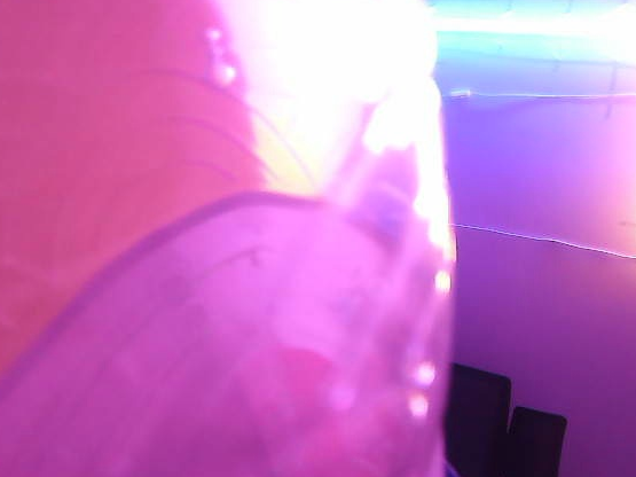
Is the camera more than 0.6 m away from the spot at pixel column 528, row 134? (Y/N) Y
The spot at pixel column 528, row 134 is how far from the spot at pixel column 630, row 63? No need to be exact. 0.3 m
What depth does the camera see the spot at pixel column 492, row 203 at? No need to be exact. 1.6 m
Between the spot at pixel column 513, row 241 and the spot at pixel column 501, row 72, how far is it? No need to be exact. 0.5 m
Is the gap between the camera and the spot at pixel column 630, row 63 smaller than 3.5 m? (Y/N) Y
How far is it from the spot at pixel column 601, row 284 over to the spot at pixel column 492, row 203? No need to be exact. 0.4 m
